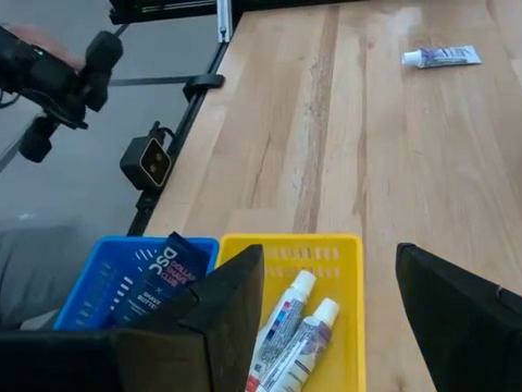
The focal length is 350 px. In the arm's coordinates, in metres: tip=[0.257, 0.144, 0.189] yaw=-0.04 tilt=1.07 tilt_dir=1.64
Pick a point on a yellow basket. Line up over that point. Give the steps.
Yellow basket: at (328, 254)
Spot straight below the gripper: (357, 372)
Gap right in the image ≈ -0.014 m
Gap up in the image ≈ 0.093 m
Image right, in the arm's axes = (cos(yaw), sin(yaw)) = (cos(-0.04), sin(-0.04)) = (0.999, -0.040)
Image up, in the arm's axes = (-sin(yaw), cos(yaw)) = (0.040, 0.999)
Move = gap right × image right + gap up × image up = -0.014 × (0.999, -0.040) + 0.093 × (0.040, 0.999) = (-0.010, 0.093) m
Target = tip + move = (0.257, 0.144) + (-0.010, 0.093) = (0.247, 0.237) m
Length of the move = √((-0.010)² + 0.093²) = 0.094 m
Lined up before the move (within 0.02 m)? 0.094 ≥ 0.02, so no
